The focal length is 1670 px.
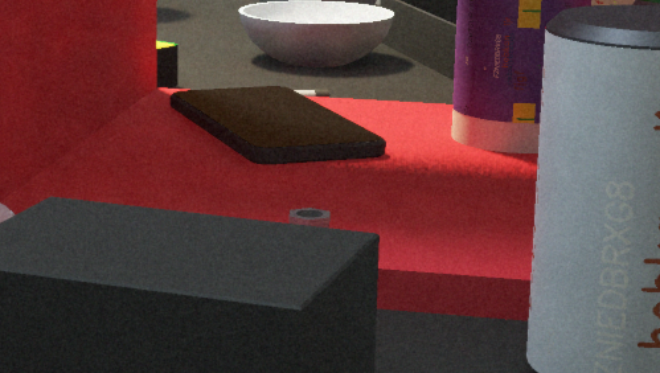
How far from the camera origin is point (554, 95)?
0.533 m

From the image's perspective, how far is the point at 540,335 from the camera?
0.553 meters

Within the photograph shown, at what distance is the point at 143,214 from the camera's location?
1.690ft

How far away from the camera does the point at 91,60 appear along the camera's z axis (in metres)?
0.821

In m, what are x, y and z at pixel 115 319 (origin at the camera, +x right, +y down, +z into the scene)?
(-0.058, 0.036, 0.451)

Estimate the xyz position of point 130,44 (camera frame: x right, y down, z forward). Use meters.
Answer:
(-0.107, -0.076, 0.890)

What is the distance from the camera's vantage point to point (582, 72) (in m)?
0.520

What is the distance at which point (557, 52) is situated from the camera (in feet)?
1.738

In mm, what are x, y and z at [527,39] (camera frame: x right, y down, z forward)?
(94, -71, 803)

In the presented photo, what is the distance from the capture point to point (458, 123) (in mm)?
836

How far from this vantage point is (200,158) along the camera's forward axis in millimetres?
789

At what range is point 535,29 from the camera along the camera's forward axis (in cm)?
80.3
